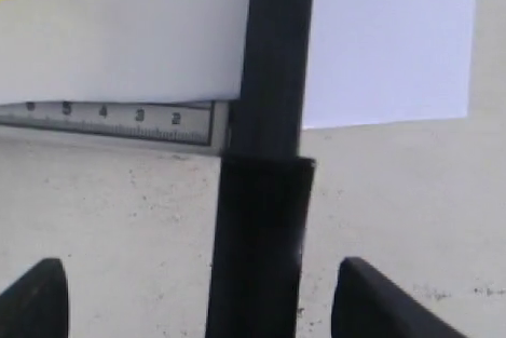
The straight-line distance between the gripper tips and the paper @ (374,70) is 3.9 inches.
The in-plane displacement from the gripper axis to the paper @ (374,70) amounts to 2.3 inches right and 1.4 inches up.
